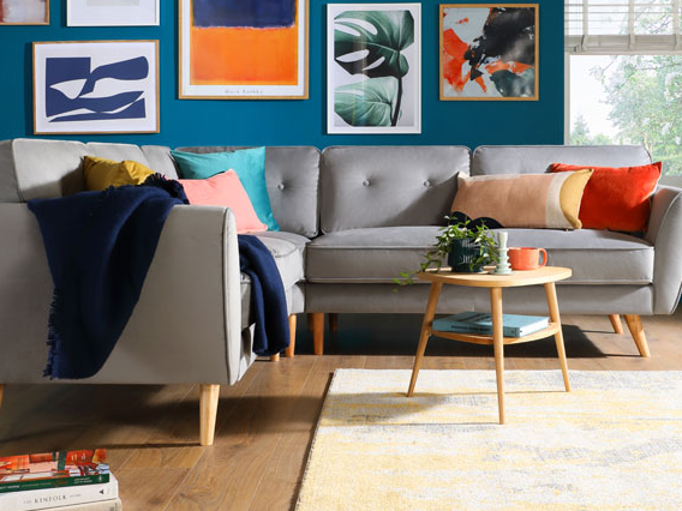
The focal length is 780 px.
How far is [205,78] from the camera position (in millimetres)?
4454

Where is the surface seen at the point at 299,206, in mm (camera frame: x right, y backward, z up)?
(-198, -3728, 233)

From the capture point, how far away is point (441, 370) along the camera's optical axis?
2.91m

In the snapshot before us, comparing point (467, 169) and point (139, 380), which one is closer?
point (139, 380)

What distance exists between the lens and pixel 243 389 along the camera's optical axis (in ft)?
8.91

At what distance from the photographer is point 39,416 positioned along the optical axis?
2398 mm

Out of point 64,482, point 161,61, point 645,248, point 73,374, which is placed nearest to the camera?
point 64,482

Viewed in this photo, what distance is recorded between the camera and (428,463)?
6.24ft

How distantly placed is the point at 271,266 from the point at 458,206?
1.41 metres

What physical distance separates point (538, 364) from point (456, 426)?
0.93 metres

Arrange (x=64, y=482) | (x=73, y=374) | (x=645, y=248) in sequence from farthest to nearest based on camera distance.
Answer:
(x=645, y=248) > (x=73, y=374) > (x=64, y=482)

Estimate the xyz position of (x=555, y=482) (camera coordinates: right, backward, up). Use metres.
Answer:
(0.48, -1.76, -0.51)

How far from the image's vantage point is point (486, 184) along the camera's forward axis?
3.55 meters

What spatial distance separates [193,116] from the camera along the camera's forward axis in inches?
177

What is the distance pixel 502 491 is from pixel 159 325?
973mm

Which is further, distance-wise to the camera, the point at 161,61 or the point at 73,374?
the point at 161,61

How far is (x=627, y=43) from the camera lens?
453cm

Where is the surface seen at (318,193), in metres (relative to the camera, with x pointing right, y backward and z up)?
(-0.11, -3.80, 0.30)

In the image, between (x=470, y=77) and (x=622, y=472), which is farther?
(x=470, y=77)

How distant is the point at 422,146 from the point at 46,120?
7.35 feet

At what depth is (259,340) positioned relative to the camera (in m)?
2.31

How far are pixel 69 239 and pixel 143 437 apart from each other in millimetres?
598

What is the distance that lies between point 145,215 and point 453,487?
102 cm
